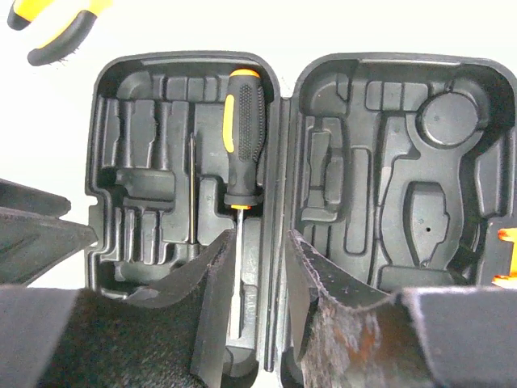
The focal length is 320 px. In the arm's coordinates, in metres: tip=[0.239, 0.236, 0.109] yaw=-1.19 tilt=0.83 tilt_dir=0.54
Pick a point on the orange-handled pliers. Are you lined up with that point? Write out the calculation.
Orange-handled pliers: at (65, 42)
Spot straight below the gripper: (279, 217)
Gap right in the picture ≈ -0.177 m
Gap up in the picture ≈ 0.139 m
Picture right, in the arm's axes = (cos(yaw), sin(yaw)) = (cos(-1.19), sin(-1.19)) = (0.372, -0.928)
Picture up, in the arm's axes = (-sin(yaw), cos(yaw)) = (0.928, 0.372)
Move = gap right · picture right + gap up · picture up = -0.177 · (0.372, -0.928) + 0.139 · (0.928, 0.372) = (0.063, 0.216) m
New position = tip + move = (0.239, 0.236) + (0.063, 0.216) = (0.302, 0.452) m
Length of the move = √(0.063² + 0.216²) = 0.225 m
Lined up (within 0.02 m)? 0.225 ≥ 0.02, so no
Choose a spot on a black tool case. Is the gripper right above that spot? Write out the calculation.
Black tool case: at (386, 163)
Spot straight below the gripper: (279, 217)
Gap right in the picture ≈ 0.074 m
Gap up in the picture ≈ 0.037 m
Picture right, in the arm's axes = (cos(yaw), sin(yaw)) = (cos(-1.19), sin(-1.19)) = (0.372, -0.928)
Picture up, in the arm's axes = (-sin(yaw), cos(yaw)) = (0.928, 0.372)
Move = gap right · picture right + gap up · picture up = 0.074 · (0.372, -0.928) + 0.037 · (0.928, 0.372) = (0.062, -0.055) m
New position = tip + move = (0.239, 0.236) + (0.062, -0.055) = (0.301, 0.181) m
Length of the move = √(0.062² + (-0.055)²) = 0.083 m
Lined up (within 0.02 m)? 0.083 ≥ 0.02, so no
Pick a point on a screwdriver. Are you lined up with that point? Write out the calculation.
Screwdriver: at (245, 105)
Spot straight below the gripper: (279, 217)
Gap right in the picture ≈ -0.023 m
Gap up in the picture ≈ 0.077 m
Picture right, in the arm's axes = (cos(yaw), sin(yaw)) = (cos(-1.19), sin(-1.19)) = (0.372, -0.928)
Picture up, in the arm's axes = (-sin(yaw), cos(yaw)) = (0.928, 0.372)
Move = gap right · picture right + gap up · picture up = -0.023 · (0.372, -0.928) + 0.077 · (0.928, 0.372) = (0.063, 0.050) m
New position = tip + move = (0.239, 0.236) + (0.063, 0.050) = (0.302, 0.286) m
Length of the move = √(0.063² + 0.050²) = 0.080 m
Lined up (within 0.02 m)? 0.080 ≥ 0.02, so no
